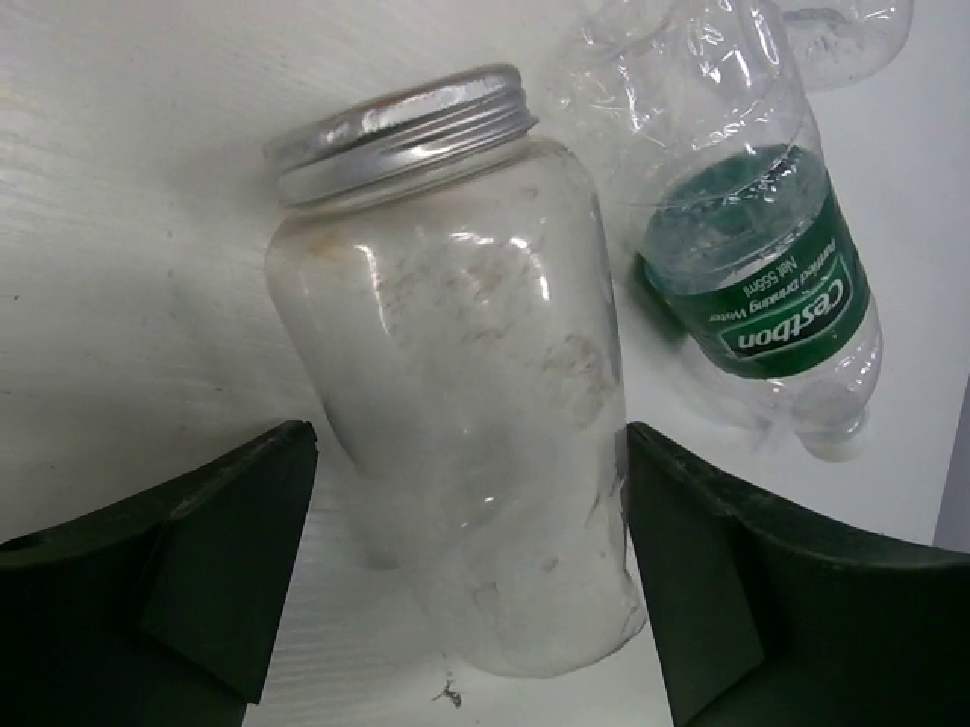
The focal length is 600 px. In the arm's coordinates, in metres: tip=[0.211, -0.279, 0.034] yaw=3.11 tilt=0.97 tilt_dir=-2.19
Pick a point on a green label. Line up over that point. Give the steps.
Green label: at (788, 306)
Where the gripper would land: (466, 436)
Offset right in the picture ≈ 0.107 m
Offset up in the picture ≈ 0.031 m
Picture right, in the arm's axes = (cos(yaw), sin(yaw)) = (cos(3.11), sin(3.11)) = (-1.000, 0.032)
Picture up, in the arm's axes = (-sin(yaw), cos(yaw)) = (-0.032, -1.000)
Move = offset right · picture right + offset up · picture up = 0.107 · (-1.000, 0.032) + 0.031 · (-0.032, -1.000) = (-0.108, -0.028) m
Target = tip + move = (0.211, -0.279) + (-0.108, -0.028) = (0.103, -0.307) m
Length of the move = √((-0.108)² + (-0.028)²) = 0.112 m
Lined up before the move (within 0.02 m)? 0.112 ≥ 0.02, so no
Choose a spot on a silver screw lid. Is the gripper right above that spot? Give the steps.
Silver screw lid: at (402, 138)
Where the gripper would land: (466, 436)
Offset right in the picture ≈ -0.031 m
Offset up in the picture ≈ 0.063 m
Picture right, in the arm's axes = (cos(yaw), sin(yaw)) = (cos(3.11), sin(3.11)) = (-1.000, 0.032)
Picture up, in the arm's axes = (-sin(yaw), cos(yaw)) = (-0.032, -1.000)
Move = offset right · picture right + offset up · picture up = -0.031 · (-1.000, 0.032) + 0.063 · (-0.032, -1.000) = (0.029, -0.064) m
Target = tip + move = (0.211, -0.279) + (0.029, -0.064) = (0.240, -0.343) m
Length of the move = √(0.029² + (-0.064)²) = 0.070 m
Lined up (within 0.02 m)? 0.070 ≥ 0.02, so no
